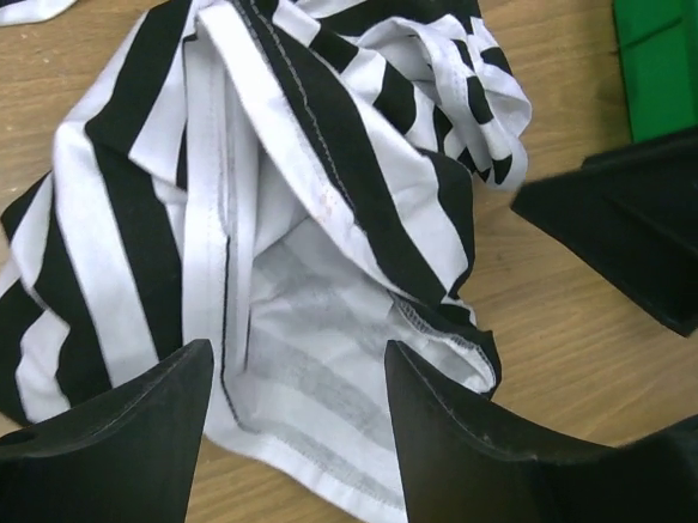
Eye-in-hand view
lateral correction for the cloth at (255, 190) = left
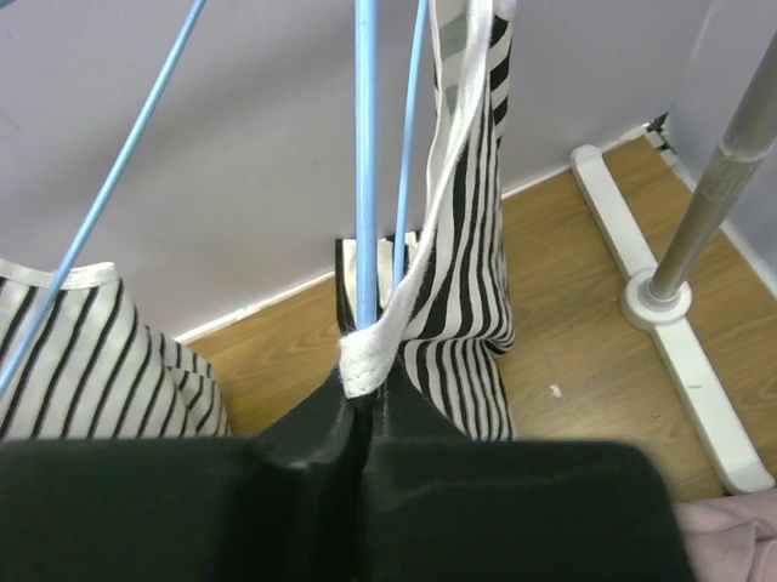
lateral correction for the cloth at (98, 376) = left
